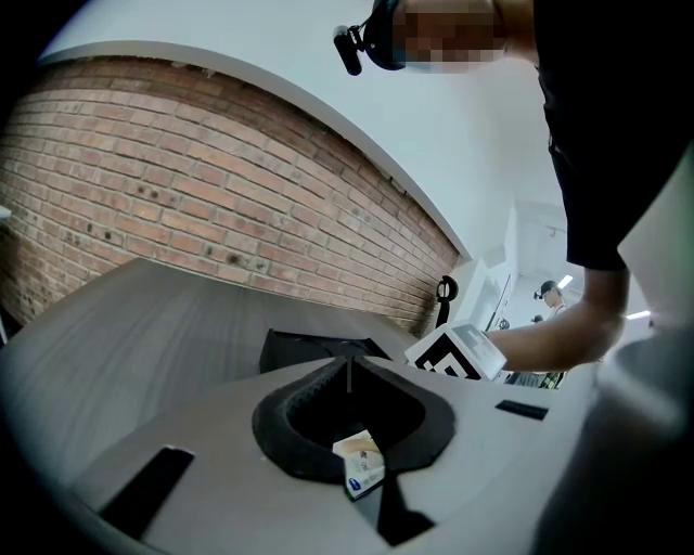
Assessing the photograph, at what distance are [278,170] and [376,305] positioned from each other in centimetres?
80.8

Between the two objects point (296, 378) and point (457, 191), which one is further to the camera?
point (457, 191)

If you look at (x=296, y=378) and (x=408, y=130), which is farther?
(x=408, y=130)

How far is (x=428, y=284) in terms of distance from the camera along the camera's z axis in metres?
1.178

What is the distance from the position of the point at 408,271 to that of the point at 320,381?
3.301ft

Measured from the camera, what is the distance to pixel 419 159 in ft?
1.986

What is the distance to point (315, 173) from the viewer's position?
55.1cm

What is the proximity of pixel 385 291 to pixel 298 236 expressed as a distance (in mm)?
578

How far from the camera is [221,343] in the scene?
26.5cm

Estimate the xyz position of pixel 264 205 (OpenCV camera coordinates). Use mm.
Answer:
(-288, -246, 500)

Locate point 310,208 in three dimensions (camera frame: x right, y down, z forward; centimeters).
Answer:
(-14.2, -26.0, 58.7)

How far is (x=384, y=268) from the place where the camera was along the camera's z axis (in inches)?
34.57

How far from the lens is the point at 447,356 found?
0.127 m

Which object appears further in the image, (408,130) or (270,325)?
(408,130)

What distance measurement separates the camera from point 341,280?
0.756 metres

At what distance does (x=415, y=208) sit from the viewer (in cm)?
86.8

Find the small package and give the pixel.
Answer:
(362, 461)

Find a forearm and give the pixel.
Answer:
[553,337]

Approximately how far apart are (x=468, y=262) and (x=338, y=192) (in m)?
1.264
